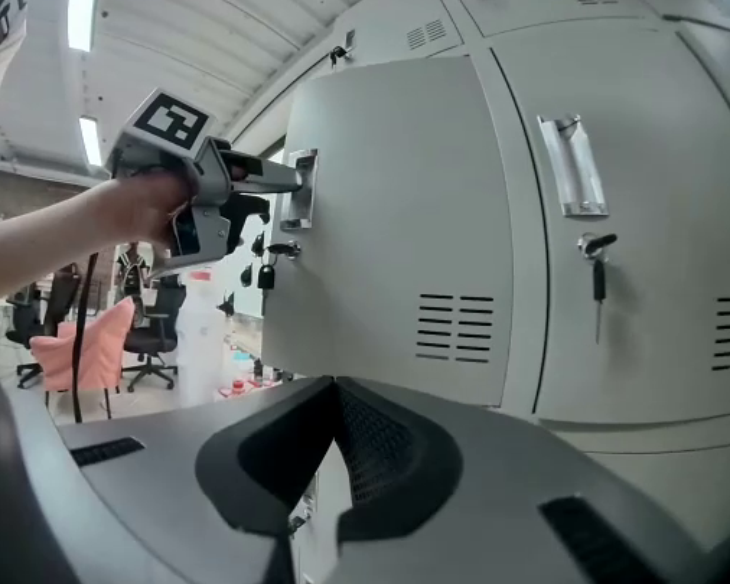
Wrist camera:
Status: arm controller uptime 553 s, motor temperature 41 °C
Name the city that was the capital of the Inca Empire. Cusco
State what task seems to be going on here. Someone is using a hand-held gripper to pull a grey locker door by its handle.
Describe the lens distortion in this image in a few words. Strong wide-angle, fisheye-like curving
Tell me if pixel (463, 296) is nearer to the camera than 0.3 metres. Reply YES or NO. YES
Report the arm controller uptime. 553 s
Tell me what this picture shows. A hand holding a gripper device reaches for the handle of a grey metal locker with keys in its locks, with another gripper's jaws in the foreground and office chairs in the background.
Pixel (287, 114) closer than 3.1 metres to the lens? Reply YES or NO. YES
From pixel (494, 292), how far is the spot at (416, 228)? 0.092 metres
